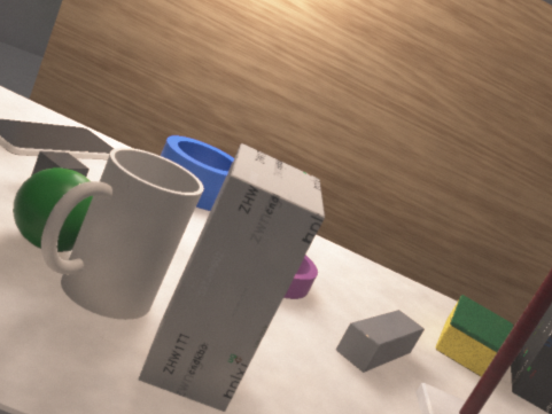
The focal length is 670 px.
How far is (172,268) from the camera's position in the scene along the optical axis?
617 mm

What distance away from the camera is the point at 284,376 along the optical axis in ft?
1.731

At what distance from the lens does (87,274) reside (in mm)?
492

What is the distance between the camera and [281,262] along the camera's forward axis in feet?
1.371

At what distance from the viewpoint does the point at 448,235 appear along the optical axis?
102.9 cm

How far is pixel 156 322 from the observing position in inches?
20.54

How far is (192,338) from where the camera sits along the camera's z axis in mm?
436

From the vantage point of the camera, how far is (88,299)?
496 millimetres

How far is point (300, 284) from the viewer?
66.3 cm

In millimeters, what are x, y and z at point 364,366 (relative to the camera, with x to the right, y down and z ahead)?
(79, 143, 588)
